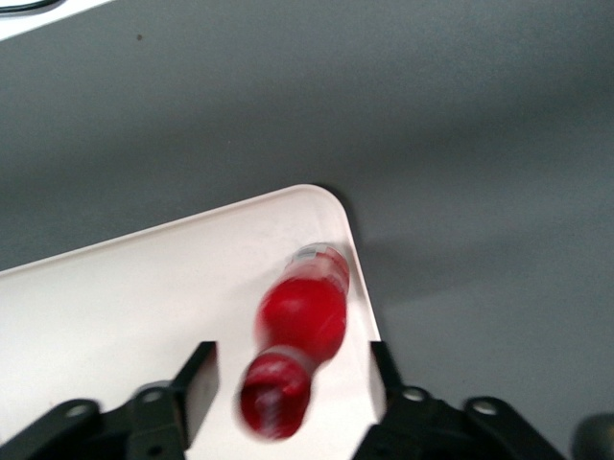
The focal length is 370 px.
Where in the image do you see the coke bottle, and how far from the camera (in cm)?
[302, 311], 18.6 cm

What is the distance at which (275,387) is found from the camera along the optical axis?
13.7 cm

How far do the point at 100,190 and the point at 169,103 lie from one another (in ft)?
0.310

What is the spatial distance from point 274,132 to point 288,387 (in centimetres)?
21.4

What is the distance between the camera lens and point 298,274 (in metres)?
0.217

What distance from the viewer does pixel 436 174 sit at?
0.298m

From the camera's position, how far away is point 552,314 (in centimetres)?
30.6

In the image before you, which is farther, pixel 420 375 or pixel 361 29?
pixel 420 375

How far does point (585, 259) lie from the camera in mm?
300

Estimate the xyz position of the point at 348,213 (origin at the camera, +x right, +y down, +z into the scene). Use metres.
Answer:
(0.031, -0.014, 0.304)

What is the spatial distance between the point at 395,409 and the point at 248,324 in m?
0.234

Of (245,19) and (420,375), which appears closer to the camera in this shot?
(245,19)

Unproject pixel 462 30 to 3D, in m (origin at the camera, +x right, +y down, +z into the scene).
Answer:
(0.118, -0.157, 0.286)

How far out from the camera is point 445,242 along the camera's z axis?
30.3 centimetres

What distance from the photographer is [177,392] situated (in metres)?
0.109

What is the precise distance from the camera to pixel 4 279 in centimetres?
32.2

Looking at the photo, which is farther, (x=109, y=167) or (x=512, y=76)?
(x=109, y=167)

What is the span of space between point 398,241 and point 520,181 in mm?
108
